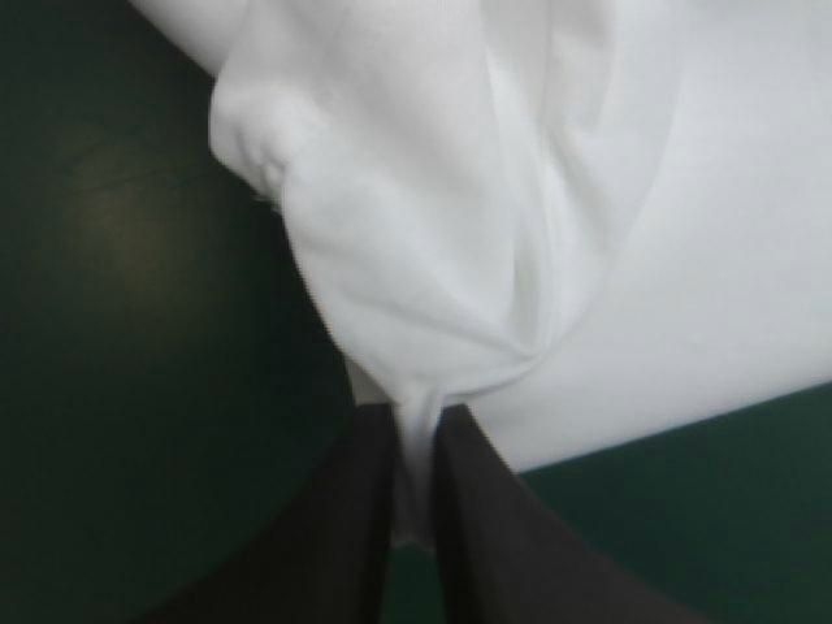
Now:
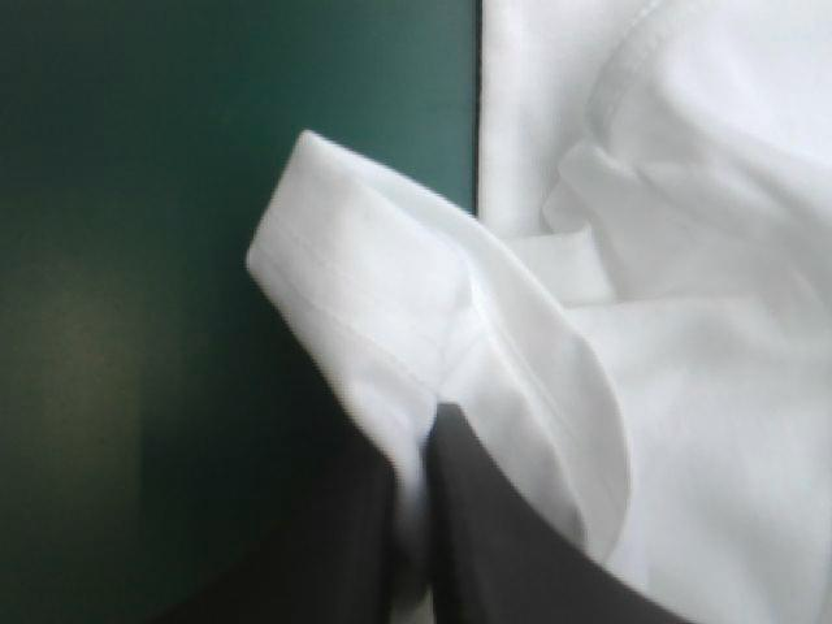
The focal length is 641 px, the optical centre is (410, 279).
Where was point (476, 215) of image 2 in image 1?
out of view
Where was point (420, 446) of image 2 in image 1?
moved
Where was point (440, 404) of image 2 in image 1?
moved
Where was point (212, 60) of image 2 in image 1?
out of view
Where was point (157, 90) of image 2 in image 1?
out of view
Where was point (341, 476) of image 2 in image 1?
on the gripper
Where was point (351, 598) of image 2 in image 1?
on the gripper
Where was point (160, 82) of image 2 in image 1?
out of view
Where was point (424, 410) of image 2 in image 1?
moved
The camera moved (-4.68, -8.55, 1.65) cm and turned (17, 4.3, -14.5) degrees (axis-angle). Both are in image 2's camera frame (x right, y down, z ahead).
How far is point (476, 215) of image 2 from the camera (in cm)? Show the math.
In image 1: out of view, so can't triangulate
Depth ≈ 13.5 cm
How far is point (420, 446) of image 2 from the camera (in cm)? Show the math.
In image 1: it moved, so can't triangulate
Depth ≈ 10.3 cm
